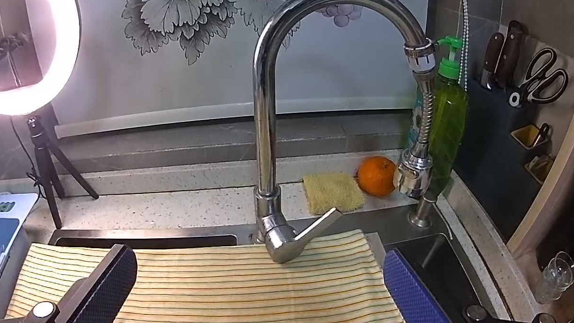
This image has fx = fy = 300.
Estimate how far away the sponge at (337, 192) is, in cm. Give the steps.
True size ≈ 9.5 cm
Endpoints: (306, 195), (360, 190)
Size in the image = √((360 − 306)² + (195 − 190)²) = 54 px
Depth = focal length × true size / size in the image = 300 × 9.5 / 54 = 52.8 cm
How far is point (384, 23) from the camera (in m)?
0.449
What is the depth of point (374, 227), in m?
0.442
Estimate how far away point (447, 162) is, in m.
0.425
